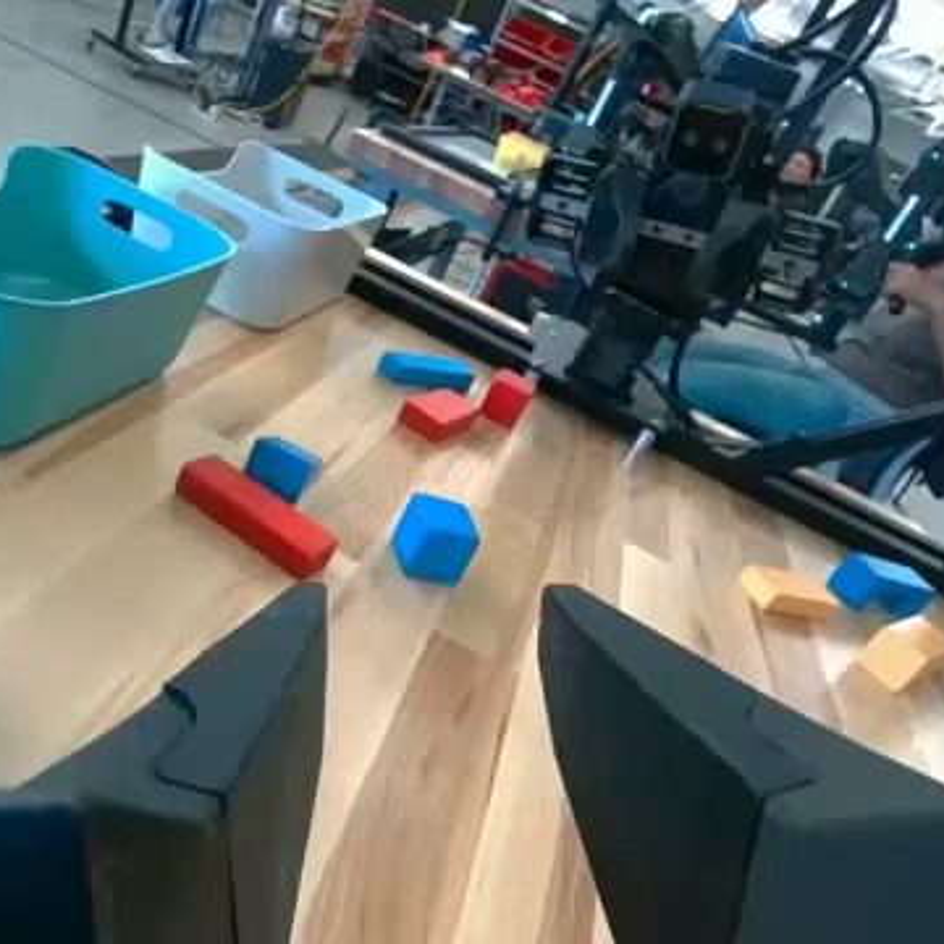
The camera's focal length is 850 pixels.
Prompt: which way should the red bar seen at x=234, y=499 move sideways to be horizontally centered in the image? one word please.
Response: Right.

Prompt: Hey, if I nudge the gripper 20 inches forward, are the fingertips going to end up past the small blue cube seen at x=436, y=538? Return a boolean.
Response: True

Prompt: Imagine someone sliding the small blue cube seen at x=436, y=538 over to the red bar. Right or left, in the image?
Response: Left.

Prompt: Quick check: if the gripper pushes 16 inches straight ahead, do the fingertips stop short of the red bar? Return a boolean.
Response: False

